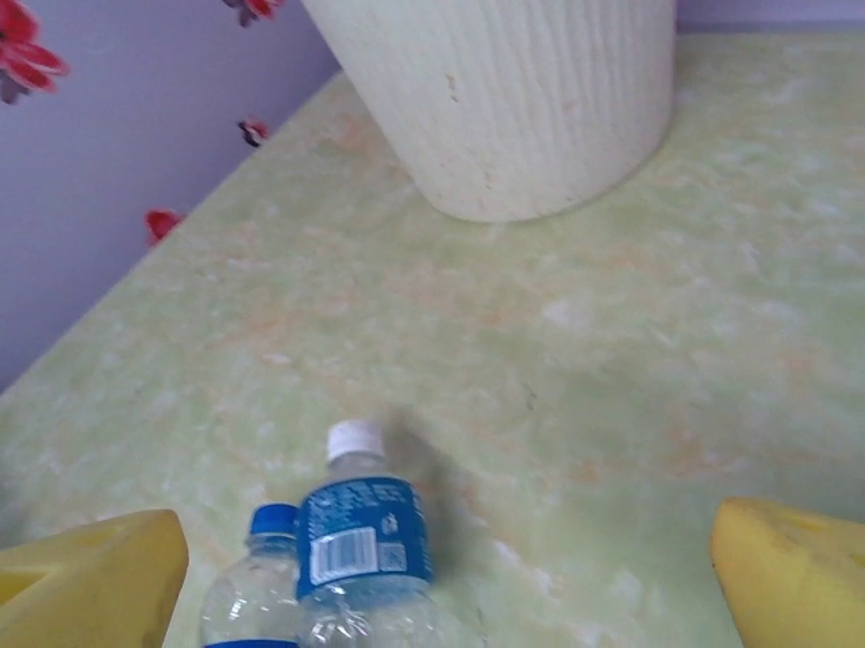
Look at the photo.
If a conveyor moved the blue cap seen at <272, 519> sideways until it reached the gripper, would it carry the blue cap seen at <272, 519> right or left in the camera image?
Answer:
right
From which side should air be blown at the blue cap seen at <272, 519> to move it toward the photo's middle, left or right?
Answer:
left
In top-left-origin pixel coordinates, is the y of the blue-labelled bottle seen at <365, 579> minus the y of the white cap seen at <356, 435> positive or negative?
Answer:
positive
